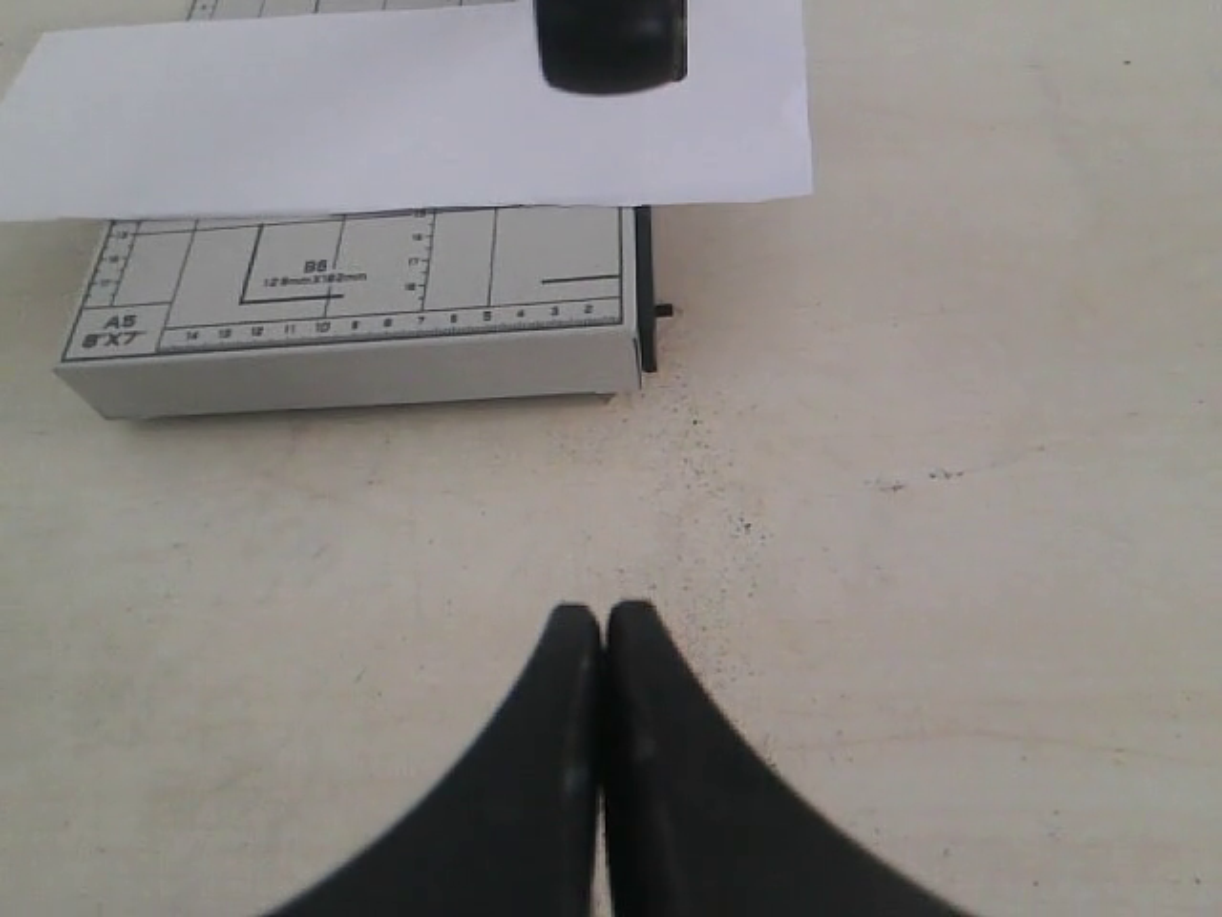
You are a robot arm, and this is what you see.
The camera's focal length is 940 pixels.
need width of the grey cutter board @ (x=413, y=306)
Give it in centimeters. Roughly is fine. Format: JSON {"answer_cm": 6}
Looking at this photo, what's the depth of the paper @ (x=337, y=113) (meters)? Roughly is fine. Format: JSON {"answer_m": 0.34}
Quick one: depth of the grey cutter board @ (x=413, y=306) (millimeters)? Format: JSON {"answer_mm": 285}
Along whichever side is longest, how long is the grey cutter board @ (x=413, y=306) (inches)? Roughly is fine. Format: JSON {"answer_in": 7}
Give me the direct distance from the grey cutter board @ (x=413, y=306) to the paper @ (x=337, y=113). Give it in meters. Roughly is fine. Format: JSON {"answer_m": 0.10}
